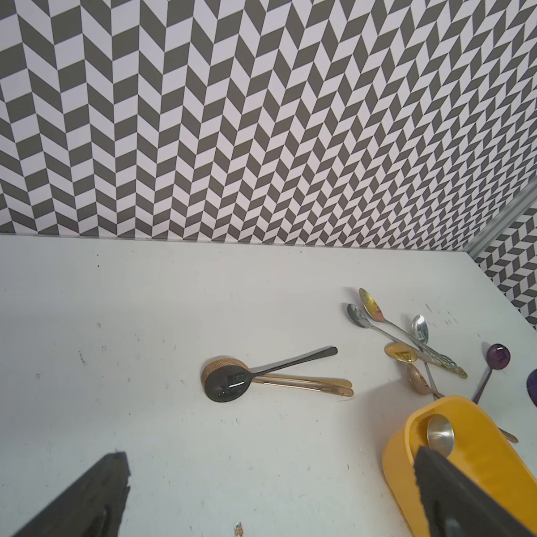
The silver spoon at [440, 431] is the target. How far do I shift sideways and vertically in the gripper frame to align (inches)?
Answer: 9.8 inches right, 10.0 inches down
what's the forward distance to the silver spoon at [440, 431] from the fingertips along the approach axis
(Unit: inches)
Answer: 8.3 inches
